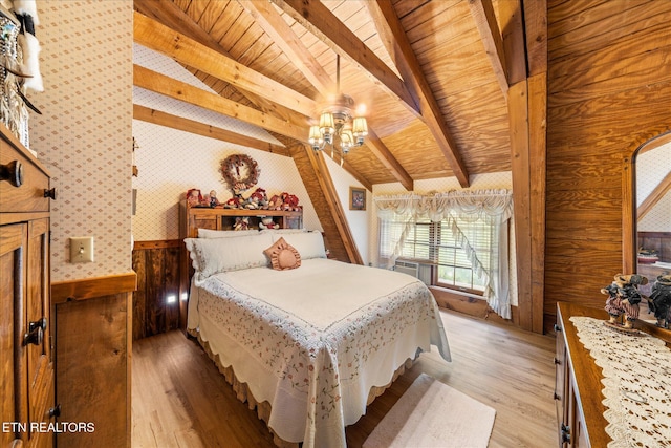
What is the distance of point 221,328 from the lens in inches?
77.6

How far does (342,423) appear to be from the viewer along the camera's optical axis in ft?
4.28

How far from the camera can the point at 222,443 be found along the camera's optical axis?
4.88 feet

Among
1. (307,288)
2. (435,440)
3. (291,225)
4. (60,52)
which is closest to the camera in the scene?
(60,52)

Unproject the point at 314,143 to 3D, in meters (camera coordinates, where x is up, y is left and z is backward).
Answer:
(0.72, 0.19, -2.18)

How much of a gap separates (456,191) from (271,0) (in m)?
2.96

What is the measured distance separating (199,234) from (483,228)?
3476 mm

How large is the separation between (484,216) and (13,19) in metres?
3.73

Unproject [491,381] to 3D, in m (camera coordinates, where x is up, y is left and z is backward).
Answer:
(-1.34, -1.32, -2.08)

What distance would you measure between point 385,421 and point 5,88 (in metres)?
2.28

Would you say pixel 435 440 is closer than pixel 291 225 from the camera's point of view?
Yes

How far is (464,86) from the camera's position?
212cm

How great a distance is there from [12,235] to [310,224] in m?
3.82

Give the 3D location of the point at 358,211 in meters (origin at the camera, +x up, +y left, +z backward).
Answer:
(0.22, -0.40, -4.30)

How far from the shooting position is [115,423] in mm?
1090

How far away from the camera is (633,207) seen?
1733 mm

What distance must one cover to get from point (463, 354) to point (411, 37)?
291cm

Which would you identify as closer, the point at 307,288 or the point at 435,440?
the point at 435,440

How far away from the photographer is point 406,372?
2.20m

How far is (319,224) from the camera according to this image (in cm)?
446

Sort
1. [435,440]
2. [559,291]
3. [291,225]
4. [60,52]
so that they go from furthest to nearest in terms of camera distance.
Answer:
[291,225] > [559,291] > [435,440] > [60,52]

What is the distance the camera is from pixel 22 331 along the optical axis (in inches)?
22.0

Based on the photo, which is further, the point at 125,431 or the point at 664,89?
the point at 664,89
